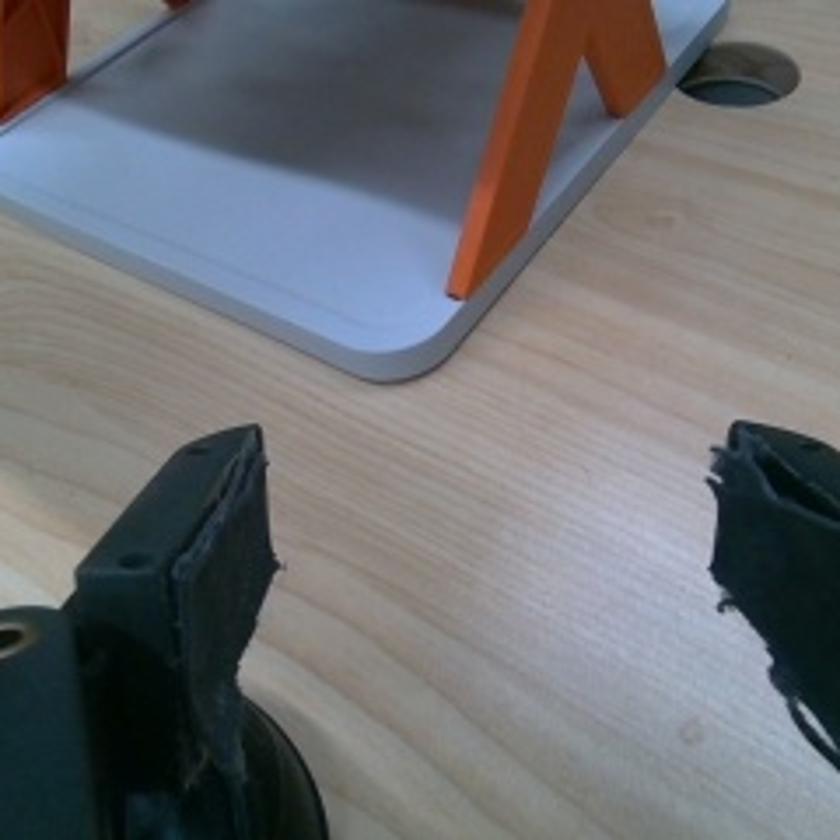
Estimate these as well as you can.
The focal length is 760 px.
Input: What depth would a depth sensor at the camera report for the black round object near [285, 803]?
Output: Approx. 14.1 centimeters.
